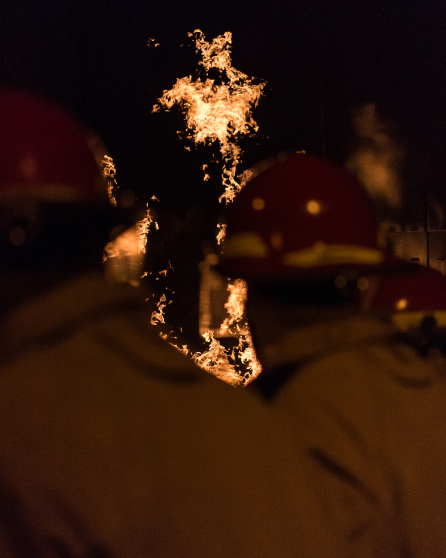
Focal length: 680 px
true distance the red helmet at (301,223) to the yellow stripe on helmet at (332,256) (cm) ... 7.0
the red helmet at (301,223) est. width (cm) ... 23.1
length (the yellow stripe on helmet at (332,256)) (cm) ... 15.4
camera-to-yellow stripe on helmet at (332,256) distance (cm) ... 102.0
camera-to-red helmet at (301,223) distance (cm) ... 103.8
